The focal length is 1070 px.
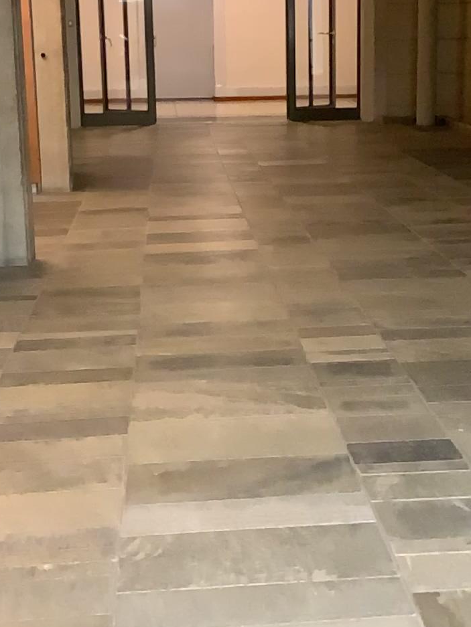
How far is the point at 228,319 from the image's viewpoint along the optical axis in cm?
421

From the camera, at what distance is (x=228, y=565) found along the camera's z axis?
7.79 feet

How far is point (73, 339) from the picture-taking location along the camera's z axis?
4025mm

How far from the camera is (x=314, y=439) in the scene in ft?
9.97

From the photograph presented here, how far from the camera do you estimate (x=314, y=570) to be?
234 centimetres

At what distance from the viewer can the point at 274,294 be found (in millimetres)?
4532

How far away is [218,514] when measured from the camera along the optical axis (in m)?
2.61
